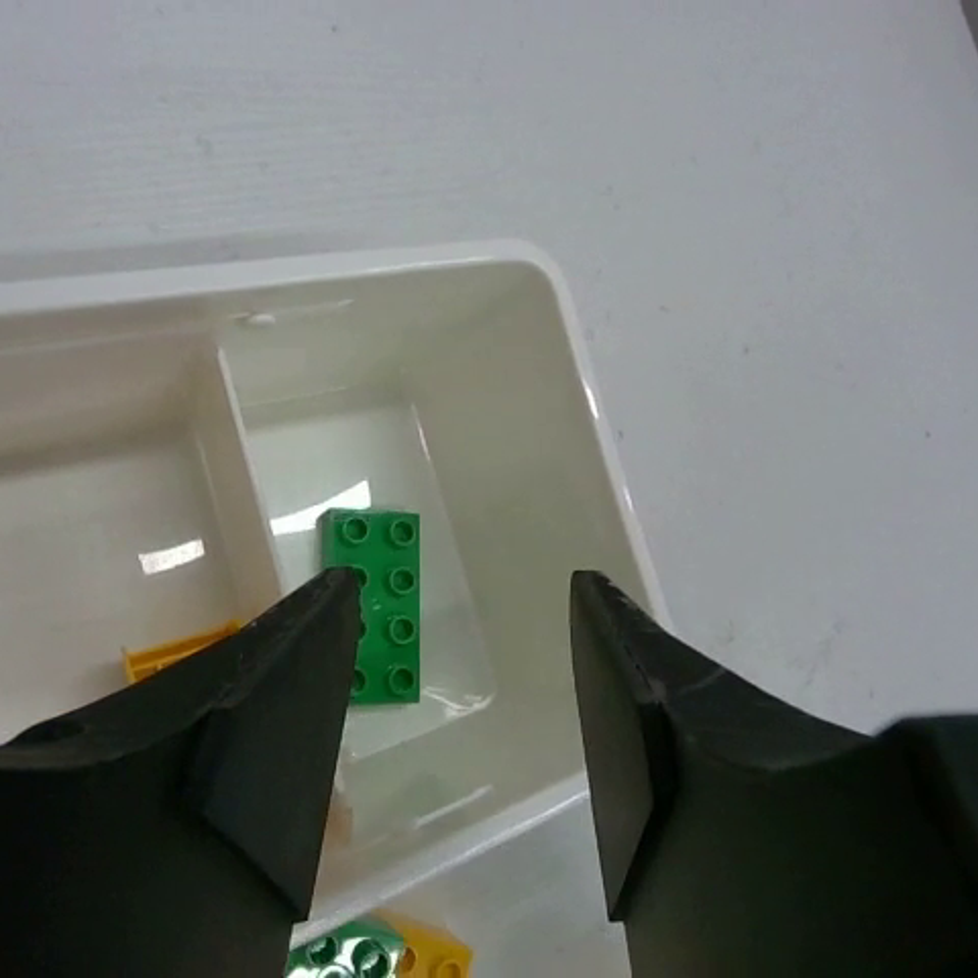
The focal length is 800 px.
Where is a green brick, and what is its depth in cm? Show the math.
Pixel: (375, 540)
Endpoints: (368, 510), (368, 703)
Apparent size = 703 - 510 = 193 px
Physical size ≈ 6.3 cm
Distance from the camera = focal length · physical size / apparent size = 800 · 6.3 / 193 = 26.1 cm
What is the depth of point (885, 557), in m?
0.39
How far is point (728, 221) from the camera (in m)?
0.38
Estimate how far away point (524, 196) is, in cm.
33.4
